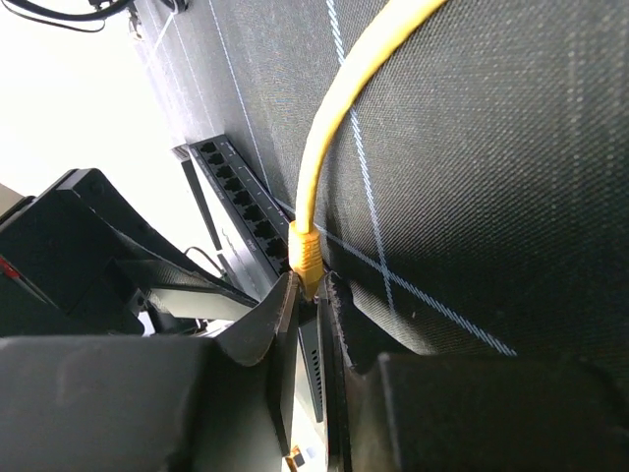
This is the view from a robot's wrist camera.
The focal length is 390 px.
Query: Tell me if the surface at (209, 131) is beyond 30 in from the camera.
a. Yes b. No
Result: b. No
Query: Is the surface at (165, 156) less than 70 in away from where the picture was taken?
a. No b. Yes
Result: b. Yes
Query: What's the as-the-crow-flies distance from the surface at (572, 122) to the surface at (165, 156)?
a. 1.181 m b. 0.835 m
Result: b. 0.835 m
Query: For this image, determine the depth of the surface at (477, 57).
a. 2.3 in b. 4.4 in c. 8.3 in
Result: a. 2.3 in
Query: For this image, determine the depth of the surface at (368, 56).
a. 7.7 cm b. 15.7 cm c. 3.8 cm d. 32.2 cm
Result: a. 7.7 cm
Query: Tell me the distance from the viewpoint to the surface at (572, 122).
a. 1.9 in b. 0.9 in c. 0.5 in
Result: a. 1.9 in
